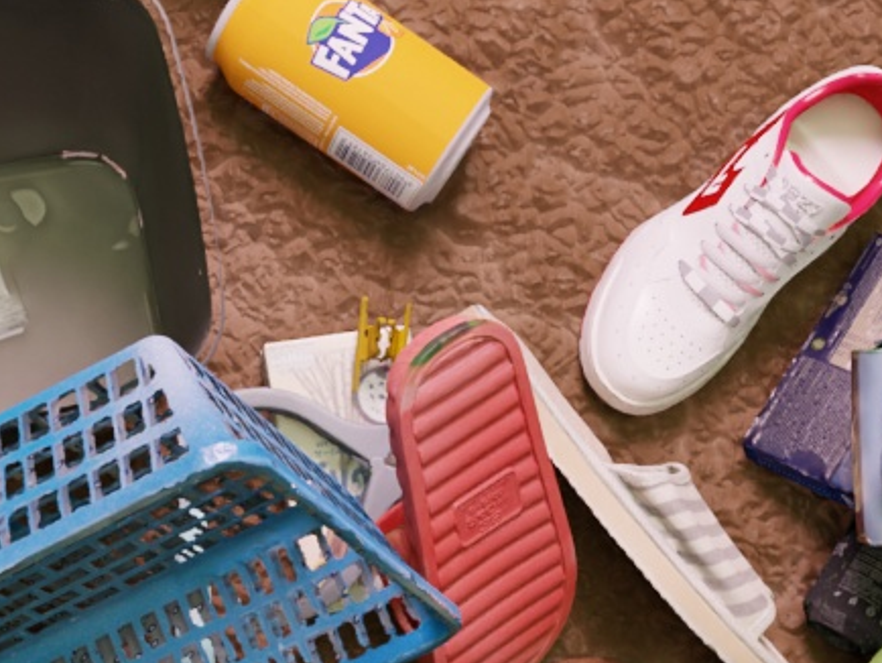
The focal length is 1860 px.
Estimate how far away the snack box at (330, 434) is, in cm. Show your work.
Endpoints: (263, 349), (394, 463)
Real size ≈ 9.4 cm
Apparent size = √((394 − 263)² + (463 − 349)²) = 174 px
Depth = focal length × real size ÷ apparent size = 1860 × 9.4 ÷ 174 = 100.5 cm
